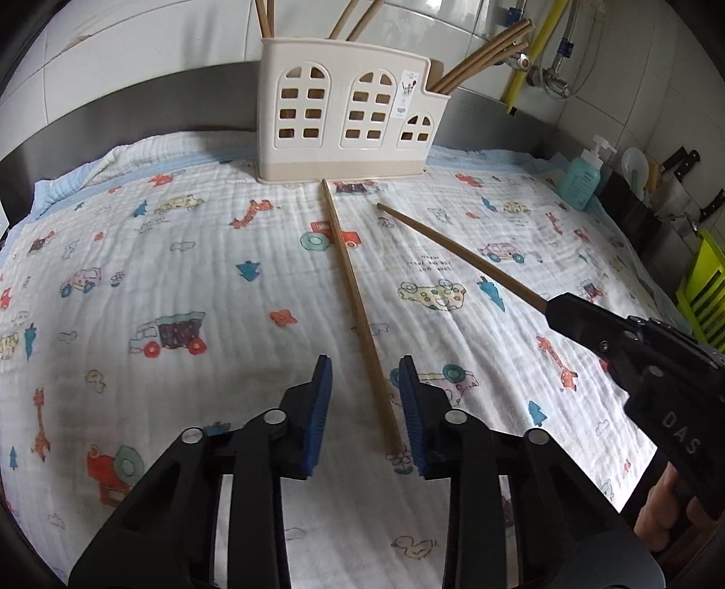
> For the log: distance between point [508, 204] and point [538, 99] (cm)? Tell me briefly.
Somewhere around 34.8 centimetres.
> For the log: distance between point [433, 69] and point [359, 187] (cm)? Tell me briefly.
Somewhere around 17.4 centimetres.
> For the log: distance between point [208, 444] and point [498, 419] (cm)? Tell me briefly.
Somewhere around 14.5 centimetres.
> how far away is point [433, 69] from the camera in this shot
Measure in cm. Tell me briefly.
Maybe 23.4 centimetres.
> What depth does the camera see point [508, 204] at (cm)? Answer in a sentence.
Point [508, 204] sits about 31.4 centimetres away.
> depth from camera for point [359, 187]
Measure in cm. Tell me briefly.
Estimated at 26.1 centimetres.
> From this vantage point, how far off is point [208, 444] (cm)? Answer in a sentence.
That's 6.2 centimetres.
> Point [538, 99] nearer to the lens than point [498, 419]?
no
